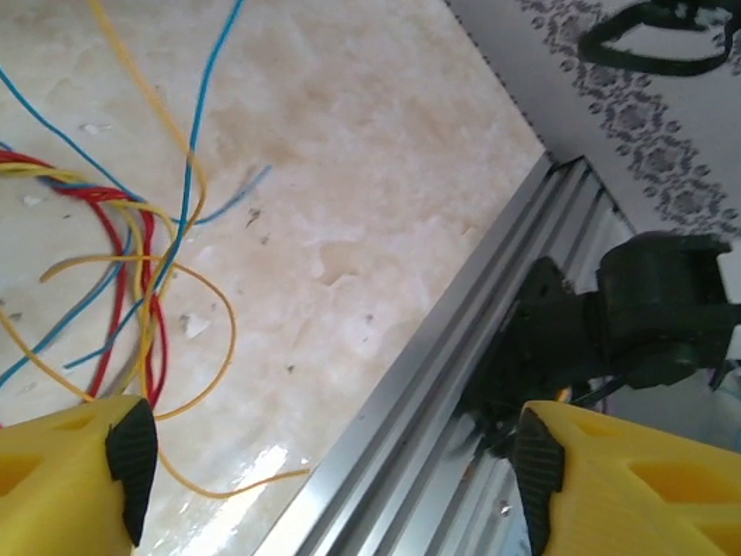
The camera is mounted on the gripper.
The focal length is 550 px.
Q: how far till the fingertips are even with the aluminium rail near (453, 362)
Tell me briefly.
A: That'd be 239 mm.
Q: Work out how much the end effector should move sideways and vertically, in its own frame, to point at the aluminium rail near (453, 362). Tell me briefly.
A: Go 84 mm to the right and 187 mm down.
